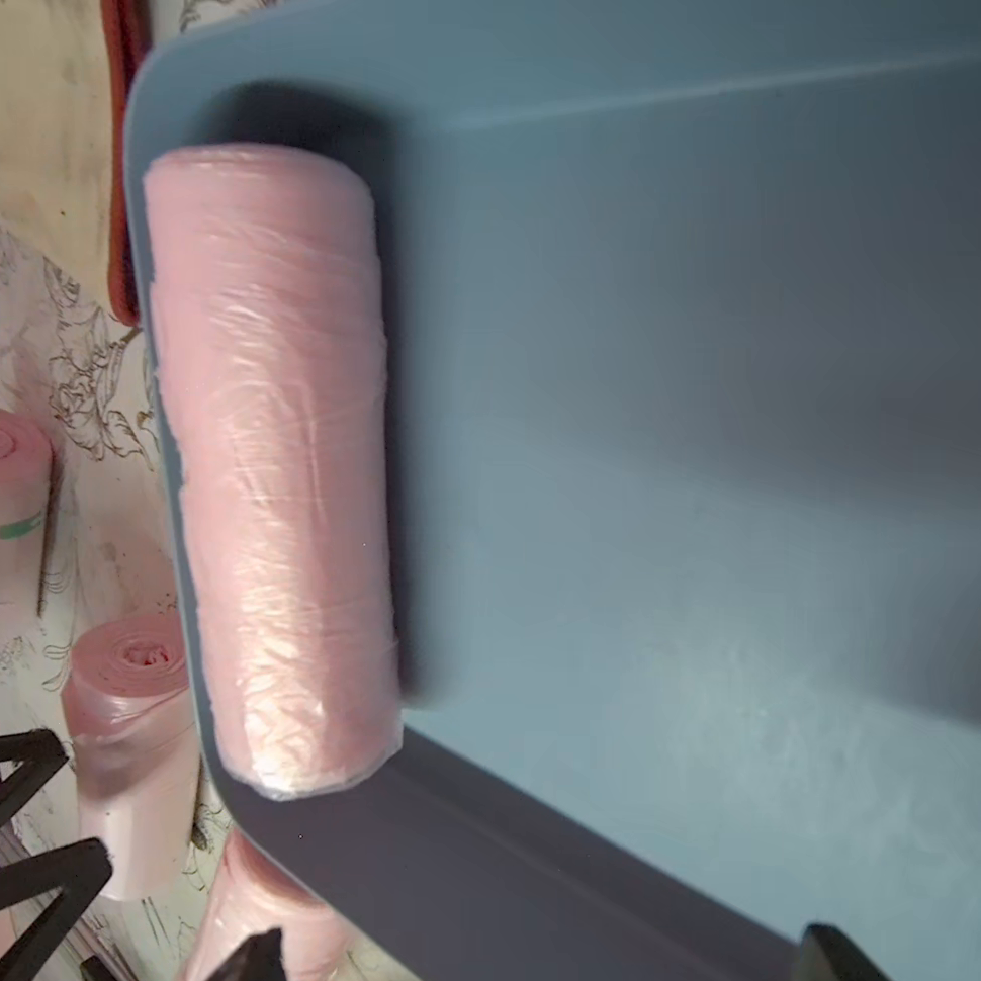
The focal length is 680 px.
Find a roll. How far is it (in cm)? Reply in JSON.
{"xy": [264, 301], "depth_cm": 14.0}
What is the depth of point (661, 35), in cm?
10.4
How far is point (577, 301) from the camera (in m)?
0.138
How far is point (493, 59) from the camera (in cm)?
11.9
